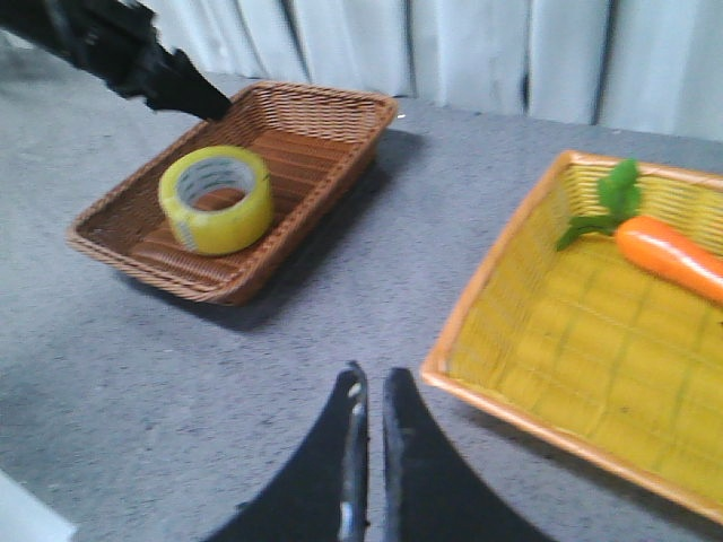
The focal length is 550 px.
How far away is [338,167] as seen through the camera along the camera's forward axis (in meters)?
0.584

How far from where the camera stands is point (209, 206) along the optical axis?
2.196ft

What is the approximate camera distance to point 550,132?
2.180ft

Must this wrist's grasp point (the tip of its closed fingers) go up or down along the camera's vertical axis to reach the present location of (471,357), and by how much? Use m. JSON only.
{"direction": "down", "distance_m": 0.042}

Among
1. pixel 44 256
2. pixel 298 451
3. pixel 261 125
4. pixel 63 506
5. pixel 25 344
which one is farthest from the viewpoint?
pixel 261 125

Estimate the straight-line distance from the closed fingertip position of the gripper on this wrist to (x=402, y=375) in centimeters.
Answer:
1.6

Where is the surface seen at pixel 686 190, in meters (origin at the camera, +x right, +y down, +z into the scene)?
(0.276, -0.059, 0.480)

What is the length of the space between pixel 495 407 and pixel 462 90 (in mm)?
480

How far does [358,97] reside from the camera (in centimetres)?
66.8

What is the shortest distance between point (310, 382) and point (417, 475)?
16.36 inches

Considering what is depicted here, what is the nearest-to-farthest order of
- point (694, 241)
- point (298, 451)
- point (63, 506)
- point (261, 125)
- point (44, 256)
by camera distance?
point (298, 451) → point (63, 506) → point (694, 241) → point (44, 256) → point (261, 125)

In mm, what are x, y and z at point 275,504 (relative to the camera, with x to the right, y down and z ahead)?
(-11, 31, 70)

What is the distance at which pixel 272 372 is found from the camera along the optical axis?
0.494 metres

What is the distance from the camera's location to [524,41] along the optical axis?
2.075 ft

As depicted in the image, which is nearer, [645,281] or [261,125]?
[645,281]

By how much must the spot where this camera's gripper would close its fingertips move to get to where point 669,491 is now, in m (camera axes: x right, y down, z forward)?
(0.172, 0.101, 0.201)

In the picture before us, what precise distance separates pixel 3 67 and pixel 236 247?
0.939 meters

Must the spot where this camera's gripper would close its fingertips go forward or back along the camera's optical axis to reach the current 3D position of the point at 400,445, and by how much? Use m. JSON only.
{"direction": "back", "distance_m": 0.035}

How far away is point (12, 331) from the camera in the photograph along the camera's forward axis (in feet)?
1.954

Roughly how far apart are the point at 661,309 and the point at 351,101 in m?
0.411

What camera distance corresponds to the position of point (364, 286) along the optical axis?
1.794ft

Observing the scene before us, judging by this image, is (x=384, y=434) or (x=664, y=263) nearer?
(x=384, y=434)

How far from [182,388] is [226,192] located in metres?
0.270

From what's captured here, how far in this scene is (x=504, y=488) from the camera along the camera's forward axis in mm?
387

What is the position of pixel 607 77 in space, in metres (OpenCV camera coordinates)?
(0.276, -0.208, 0.639)

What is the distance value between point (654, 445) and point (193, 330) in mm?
408

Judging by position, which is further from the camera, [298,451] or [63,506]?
[63,506]
